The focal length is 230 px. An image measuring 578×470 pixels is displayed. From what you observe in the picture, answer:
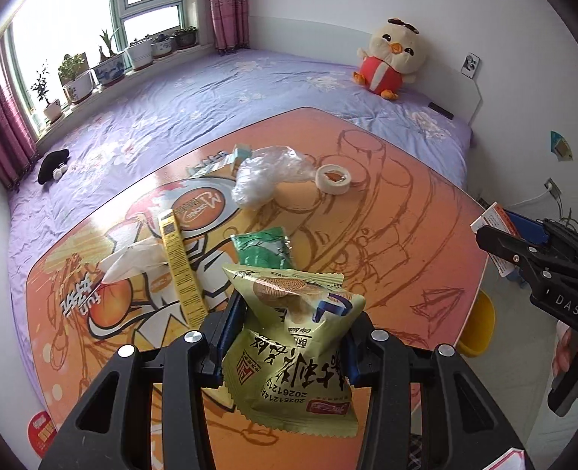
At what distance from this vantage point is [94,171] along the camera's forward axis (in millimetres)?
666

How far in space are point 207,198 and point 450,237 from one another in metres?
0.271

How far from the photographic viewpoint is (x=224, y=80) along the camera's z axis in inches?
43.12

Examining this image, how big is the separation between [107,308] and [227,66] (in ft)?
5.484

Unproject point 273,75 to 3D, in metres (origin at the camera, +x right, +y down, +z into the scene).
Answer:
(-0.089, -0.941, 1.131)

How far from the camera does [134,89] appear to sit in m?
1.060

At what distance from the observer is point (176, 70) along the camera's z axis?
1.203 m

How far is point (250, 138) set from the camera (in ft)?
1.018

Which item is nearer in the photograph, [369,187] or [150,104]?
[369,187]

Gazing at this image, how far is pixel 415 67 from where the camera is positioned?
823 millimetres

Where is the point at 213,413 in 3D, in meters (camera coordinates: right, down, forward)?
(-0.051, 0.122, 0.117)

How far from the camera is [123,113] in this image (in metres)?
0.915

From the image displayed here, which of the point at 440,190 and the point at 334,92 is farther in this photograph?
the point at 334,92

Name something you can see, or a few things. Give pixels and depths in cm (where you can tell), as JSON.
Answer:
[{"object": "bed", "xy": [212, 92], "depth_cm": 99.5}, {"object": "crumpled white tissue", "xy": [131, 259], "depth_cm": 16.4}, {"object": "pale green snack bag", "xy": [292, 348], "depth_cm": 8.1}, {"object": "small carton", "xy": [241, 154]}, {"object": "white tape roll", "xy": [333, 177], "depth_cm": 24.9}, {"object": "long yellow box", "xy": [180, 269], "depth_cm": 17.0}]

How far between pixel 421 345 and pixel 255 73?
59.21 inches

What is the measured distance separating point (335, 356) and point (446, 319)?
149 mm

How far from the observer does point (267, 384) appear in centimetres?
7.5

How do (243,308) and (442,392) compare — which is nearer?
(442,392)
